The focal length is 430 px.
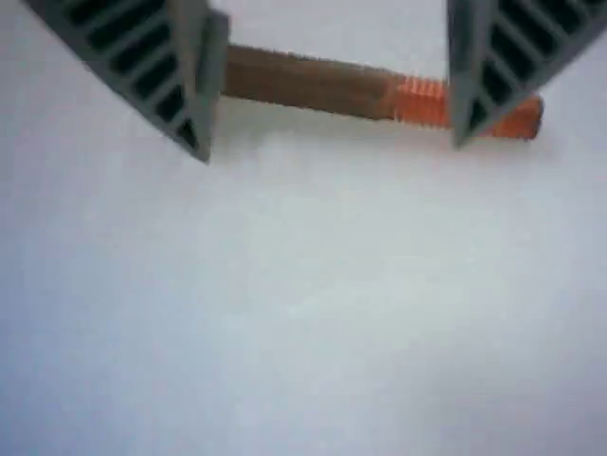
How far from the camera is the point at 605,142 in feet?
0.566

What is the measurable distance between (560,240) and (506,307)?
38 mm

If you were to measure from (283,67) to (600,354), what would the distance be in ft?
0.660

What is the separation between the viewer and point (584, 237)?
7.40 inches

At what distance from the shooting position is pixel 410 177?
181mm

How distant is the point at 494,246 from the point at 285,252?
0.093m

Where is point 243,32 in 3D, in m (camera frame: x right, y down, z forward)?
(-0.023, -0.074, 0.163)

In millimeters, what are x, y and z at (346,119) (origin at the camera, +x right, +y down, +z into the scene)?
(18, -44, 173)

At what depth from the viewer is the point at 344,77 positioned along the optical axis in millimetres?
148

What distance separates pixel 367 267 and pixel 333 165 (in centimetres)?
5.1

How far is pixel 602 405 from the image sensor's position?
219 mm

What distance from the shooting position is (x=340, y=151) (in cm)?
17.9

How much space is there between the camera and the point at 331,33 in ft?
0.533

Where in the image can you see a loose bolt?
(322, 85)

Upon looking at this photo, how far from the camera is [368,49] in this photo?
16.4 centimetres
